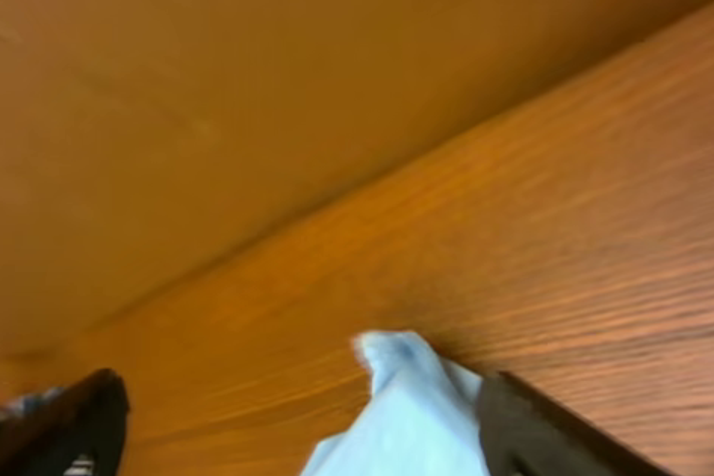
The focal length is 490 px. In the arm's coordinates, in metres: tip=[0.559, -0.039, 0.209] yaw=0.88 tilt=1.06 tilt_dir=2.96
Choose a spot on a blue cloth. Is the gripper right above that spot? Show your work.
Blue cloth: at (407, 449)
Where the gripper would land: (594, 427)
Offset right in the picture: about -0.103 m
Offset up in the picture: about -0.011 m
Picture right, in the arm's axes = (cos(yaw), sin(yaw)) = (cos(0.88), sin(0.88)) = (0.637, 0.771)
Picture up, in the arm's axes = (-sin(yaw), cos(yaw)) = (-0.771, 0.637)
Move = offset right * picture right + offset up * picture up = -0.103 * (0.637, 0.771) + (-0.011) * (-0.771, 0.637) = (-0.057, -0.086) m
Target = tip + move = (0.559, -0.039) + (-0.057, -0.086) = (0.502, -0.125) m
Distance to move = sqrt((-0.057)^2 + (-0.086)^2) = 0.103 m
Lined up (within 0.02 m)? 0.103 >= 0.02, so no
